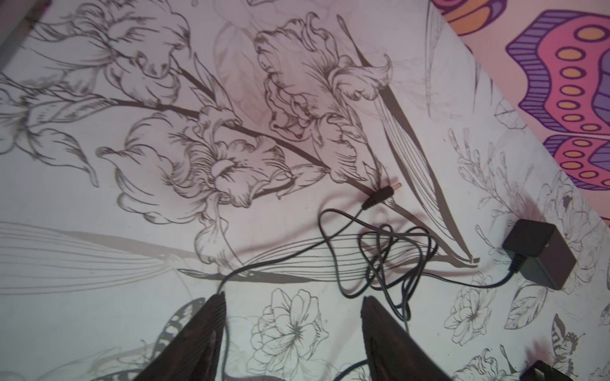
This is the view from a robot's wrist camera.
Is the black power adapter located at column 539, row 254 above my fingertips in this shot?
yes

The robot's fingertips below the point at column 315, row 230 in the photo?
yes

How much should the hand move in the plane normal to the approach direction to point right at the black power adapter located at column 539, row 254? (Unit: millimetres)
207 mm to the right and 40 mm down

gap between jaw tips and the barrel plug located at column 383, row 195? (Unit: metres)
~0.101 m

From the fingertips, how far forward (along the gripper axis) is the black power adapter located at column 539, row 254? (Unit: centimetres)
~7.2 cm

